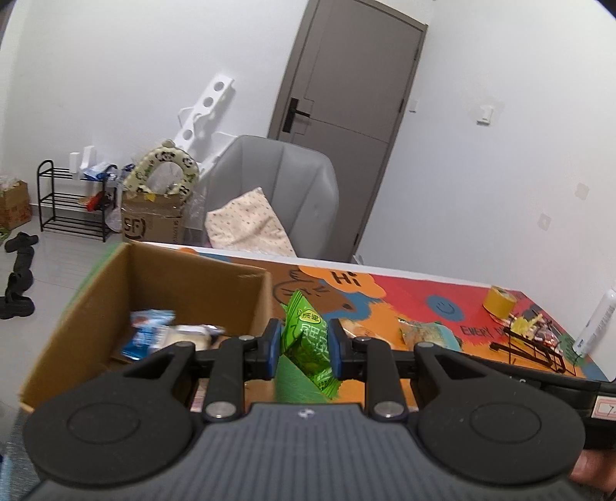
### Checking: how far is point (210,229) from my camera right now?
90.8 cm

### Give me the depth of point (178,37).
126.9 cm

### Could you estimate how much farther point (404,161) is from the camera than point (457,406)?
169.3 cm

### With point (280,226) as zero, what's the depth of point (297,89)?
59.2 cm

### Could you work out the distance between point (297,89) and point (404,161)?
83.7 cm

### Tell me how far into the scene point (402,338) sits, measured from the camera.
41.1 cm

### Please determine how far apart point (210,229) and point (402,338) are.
71.1 cm

